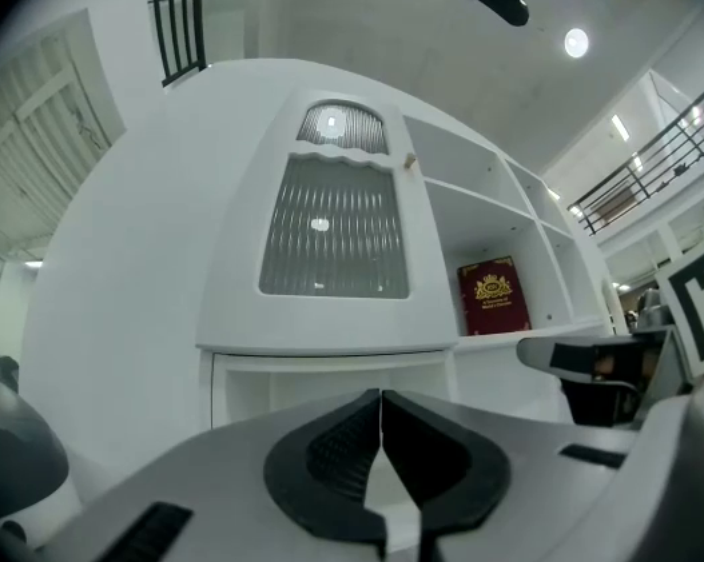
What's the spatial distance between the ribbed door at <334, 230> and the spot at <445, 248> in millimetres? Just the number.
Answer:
457
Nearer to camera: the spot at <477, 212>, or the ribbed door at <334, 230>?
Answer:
ribbed door at <334, 230>
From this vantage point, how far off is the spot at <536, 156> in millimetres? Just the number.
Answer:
3519
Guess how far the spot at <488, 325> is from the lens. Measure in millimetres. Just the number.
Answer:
447
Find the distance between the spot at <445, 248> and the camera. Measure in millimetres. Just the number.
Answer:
594
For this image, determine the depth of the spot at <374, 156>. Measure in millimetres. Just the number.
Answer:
336
